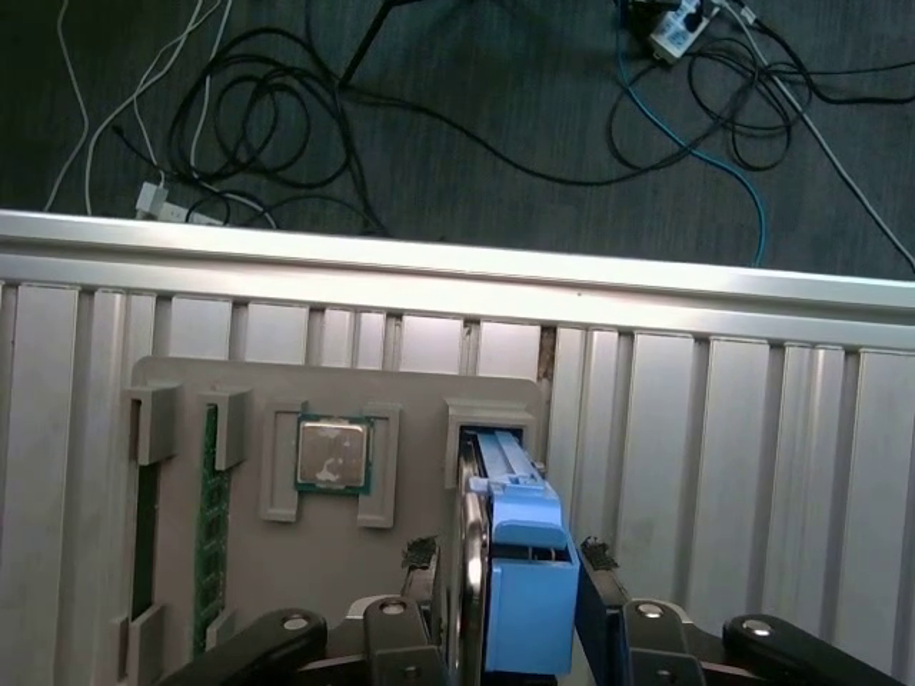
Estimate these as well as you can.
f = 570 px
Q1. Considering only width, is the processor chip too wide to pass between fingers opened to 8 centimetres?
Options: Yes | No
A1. No

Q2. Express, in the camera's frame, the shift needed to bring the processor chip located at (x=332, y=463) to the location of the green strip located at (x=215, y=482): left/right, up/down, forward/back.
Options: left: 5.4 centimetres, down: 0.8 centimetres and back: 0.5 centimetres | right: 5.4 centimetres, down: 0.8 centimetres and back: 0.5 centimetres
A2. left: 5.4 centimetres, down: 0.8 centimetres and back: 0.5 centimetres

